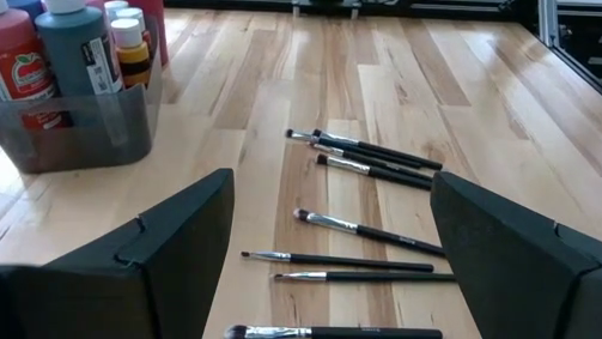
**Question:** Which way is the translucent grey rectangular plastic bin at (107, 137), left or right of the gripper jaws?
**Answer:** Left.

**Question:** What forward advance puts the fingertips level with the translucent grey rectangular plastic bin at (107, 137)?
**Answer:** 227 mm.

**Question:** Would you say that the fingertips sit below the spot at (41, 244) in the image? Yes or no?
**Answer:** No.

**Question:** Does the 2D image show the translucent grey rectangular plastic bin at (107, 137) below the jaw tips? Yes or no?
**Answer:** No.

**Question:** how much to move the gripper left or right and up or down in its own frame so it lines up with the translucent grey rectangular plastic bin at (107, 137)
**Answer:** Left 184 mm, then down 71 mm.

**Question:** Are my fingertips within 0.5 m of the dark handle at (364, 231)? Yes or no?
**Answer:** Yes.

